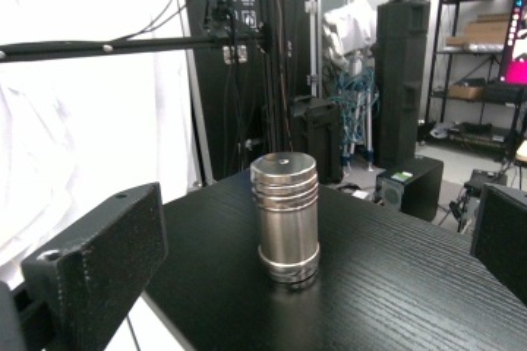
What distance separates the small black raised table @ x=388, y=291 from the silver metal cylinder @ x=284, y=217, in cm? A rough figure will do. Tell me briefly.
Roughly 8 cm in a straight line.
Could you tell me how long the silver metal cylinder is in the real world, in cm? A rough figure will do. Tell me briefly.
I'd put the silver metal cylinder at 9 cm.
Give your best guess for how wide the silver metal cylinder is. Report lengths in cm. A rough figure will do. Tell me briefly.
Around 4 cm, I'd say.
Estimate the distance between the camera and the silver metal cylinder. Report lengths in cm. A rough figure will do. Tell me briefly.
19 cm.
